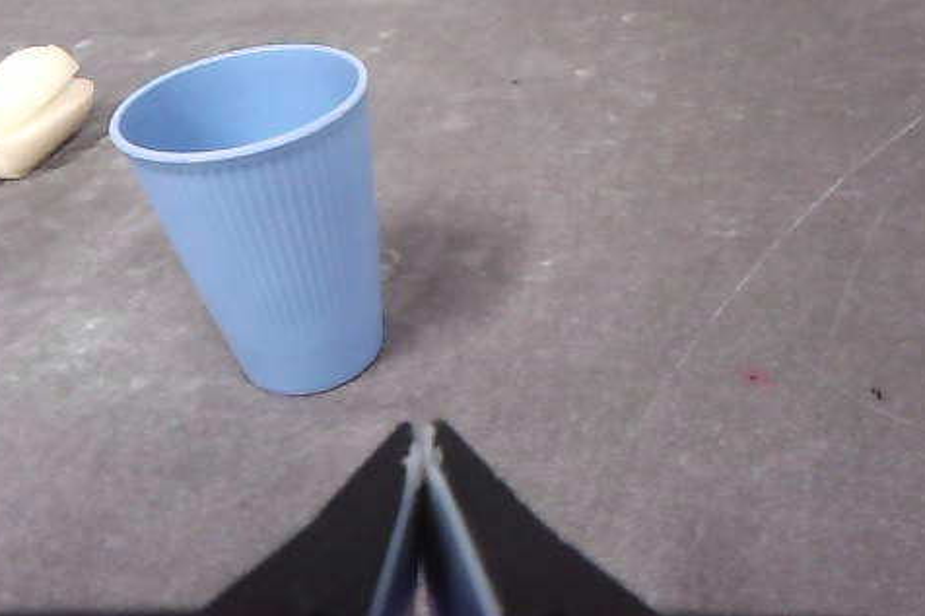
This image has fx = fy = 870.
Based on the photo, the length of the cup at pixel column 238, row 191 is estimated at 0.118 m.
The real width of the cup at pixel column 238, row 191 is roughly 0.066 m.
The distance from the camera to the cup at pixel column 238, row 191 is 0.248 m.
